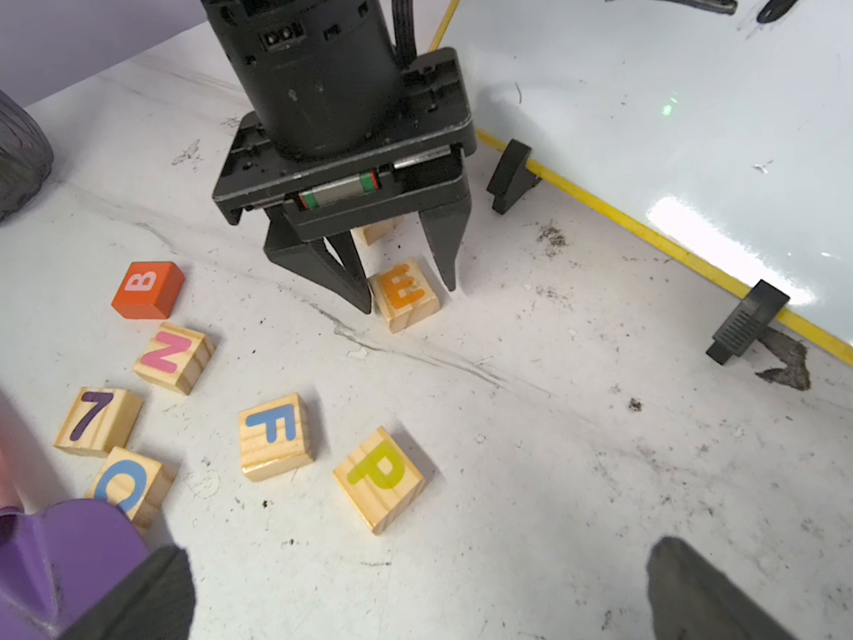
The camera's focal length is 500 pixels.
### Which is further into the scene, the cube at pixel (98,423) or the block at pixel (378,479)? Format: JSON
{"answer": "cube"}

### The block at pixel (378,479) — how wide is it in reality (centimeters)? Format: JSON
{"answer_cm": 2.9}

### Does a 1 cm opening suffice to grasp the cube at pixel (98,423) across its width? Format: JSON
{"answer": false}

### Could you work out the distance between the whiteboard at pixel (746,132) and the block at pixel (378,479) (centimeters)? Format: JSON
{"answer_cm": 22.0}

